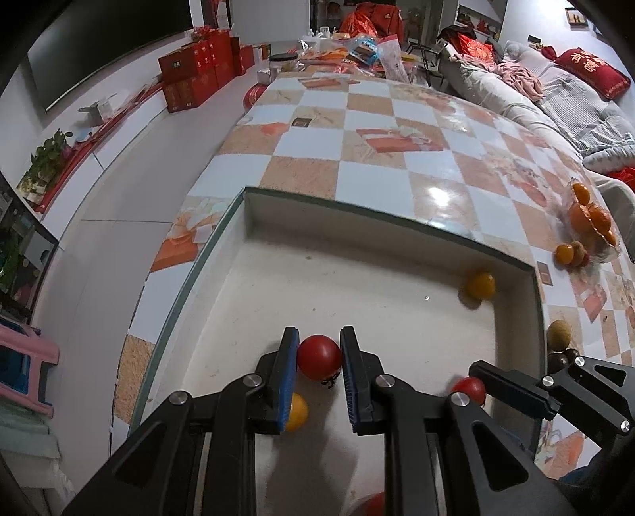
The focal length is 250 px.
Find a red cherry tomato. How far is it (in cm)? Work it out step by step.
Pixel: (318, 351)
Edge pixels: (302, 341), (335, 373)
Apparent size = sqrt((335 - 302)^2 + (373 - 341)^2) = 46 px
Physical size: about 2.1 cm
Distance from the camera = focal length * physical size / apparent size = 250 * 2.1 / 46 = 11.4 cm
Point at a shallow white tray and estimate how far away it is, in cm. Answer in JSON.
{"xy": [316, 266], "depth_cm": 15.7}
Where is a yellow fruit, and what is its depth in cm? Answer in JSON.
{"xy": [298, 412], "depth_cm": 9.9}
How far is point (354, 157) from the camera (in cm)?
21.9
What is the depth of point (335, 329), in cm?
13.7
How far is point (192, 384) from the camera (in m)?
0.118
